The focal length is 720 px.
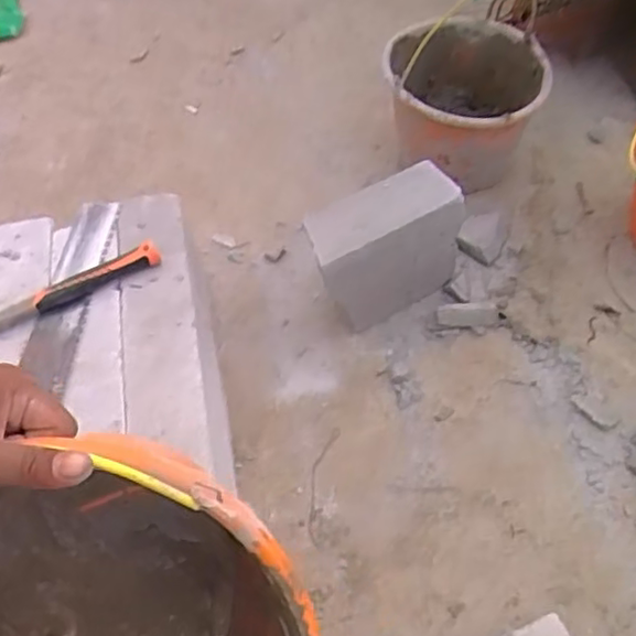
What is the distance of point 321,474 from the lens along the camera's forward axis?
1075mm

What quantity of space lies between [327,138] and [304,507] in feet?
2.620

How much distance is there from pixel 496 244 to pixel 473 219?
0.068m

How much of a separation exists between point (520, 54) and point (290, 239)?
54.1cm

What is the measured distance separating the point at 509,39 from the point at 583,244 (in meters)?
0.400

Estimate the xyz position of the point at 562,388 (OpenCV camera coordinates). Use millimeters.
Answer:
(379, 109, 1121)

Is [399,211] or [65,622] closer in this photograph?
[65,622]

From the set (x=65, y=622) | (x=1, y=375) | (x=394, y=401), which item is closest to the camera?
(x=1, y=375)

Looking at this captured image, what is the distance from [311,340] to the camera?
1.234m

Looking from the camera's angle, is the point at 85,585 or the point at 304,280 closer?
the point at 85,585

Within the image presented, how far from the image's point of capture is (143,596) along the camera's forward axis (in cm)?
61.8

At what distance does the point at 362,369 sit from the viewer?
3.859ft

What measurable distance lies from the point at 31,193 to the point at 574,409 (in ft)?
3.904

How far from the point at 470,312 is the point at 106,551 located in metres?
0.745

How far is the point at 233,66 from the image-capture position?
5.843 ft

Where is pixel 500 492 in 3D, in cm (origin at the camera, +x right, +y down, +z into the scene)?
(26.1, 24.8, 103.3)

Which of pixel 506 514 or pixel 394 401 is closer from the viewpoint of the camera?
pixel 506 514

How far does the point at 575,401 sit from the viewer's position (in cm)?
109.9

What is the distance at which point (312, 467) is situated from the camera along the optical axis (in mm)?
1080

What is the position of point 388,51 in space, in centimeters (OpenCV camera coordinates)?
(12.8, -48.6, 131.1)

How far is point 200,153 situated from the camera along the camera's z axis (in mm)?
1525

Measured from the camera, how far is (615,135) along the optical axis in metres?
1.460

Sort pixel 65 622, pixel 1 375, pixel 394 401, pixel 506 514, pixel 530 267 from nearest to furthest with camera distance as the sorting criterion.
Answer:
pixel 1 375
pixel 65 622
pixel 506 514
pixel 394 401
pixel 530 267
